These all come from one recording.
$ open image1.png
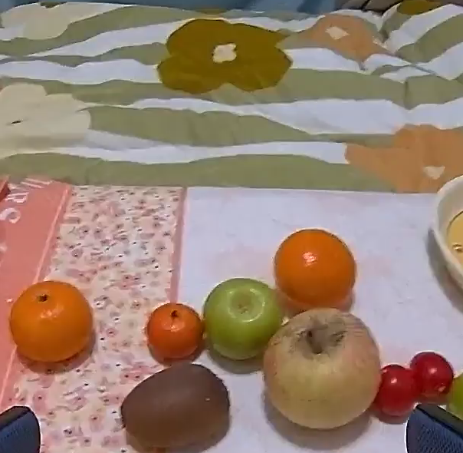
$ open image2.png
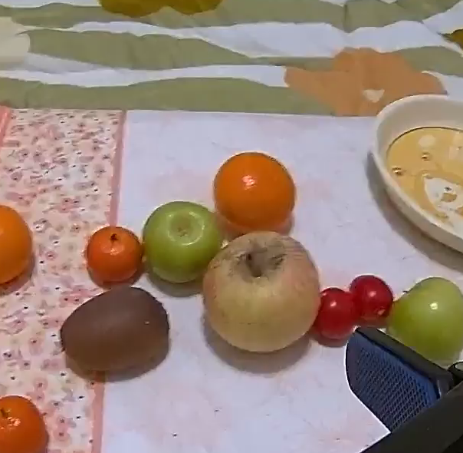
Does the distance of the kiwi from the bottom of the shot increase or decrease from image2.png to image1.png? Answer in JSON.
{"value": "decrease"}
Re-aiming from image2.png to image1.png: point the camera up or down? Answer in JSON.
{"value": "up"}
